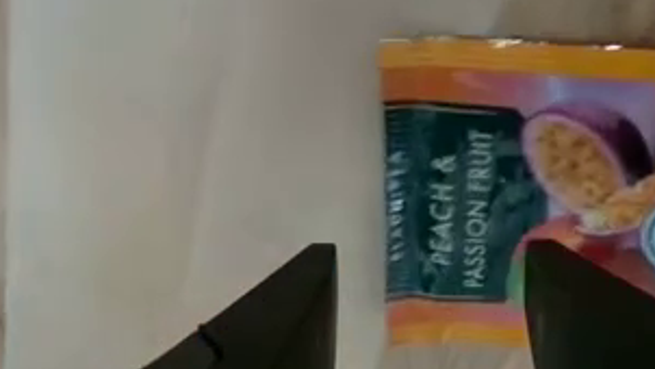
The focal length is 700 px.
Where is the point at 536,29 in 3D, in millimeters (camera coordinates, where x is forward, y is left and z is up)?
(118, -36, 27)

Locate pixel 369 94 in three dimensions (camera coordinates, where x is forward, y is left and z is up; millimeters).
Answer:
(134, -8, 17)

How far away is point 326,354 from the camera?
95 mm

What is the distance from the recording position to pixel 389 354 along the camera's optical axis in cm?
17.1

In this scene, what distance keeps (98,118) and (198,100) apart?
0.025 m

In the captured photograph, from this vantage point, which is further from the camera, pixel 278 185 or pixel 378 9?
pixel 278 185

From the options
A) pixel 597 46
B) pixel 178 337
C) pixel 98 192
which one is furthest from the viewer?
pixel 178 337

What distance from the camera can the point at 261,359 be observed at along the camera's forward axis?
0.070 m

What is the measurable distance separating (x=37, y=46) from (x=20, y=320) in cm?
8.6

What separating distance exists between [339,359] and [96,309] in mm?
65

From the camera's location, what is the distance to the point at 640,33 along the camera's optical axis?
11.3 centimetres

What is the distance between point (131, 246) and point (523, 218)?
93 mm

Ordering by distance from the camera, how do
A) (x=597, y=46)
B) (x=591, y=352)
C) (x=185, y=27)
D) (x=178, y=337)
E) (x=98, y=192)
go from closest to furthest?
(x=591, y=352) < (x=597, y=46) < (x=185, y=27) < (x=98, y=192) < (x=178, y=337)

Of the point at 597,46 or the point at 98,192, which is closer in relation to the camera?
the point at 597,46

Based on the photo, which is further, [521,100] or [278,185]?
[278,185]

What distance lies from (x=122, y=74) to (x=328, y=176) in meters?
0.047

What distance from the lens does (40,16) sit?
0.143 metres

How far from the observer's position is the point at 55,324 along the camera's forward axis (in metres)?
0.196

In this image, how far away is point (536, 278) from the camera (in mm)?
99

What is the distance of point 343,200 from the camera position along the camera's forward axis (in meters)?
0.149

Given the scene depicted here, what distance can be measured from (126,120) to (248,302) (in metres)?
0.080

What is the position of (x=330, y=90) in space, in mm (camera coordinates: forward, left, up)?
(135, -1, 18)

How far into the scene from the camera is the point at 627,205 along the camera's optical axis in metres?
0.129
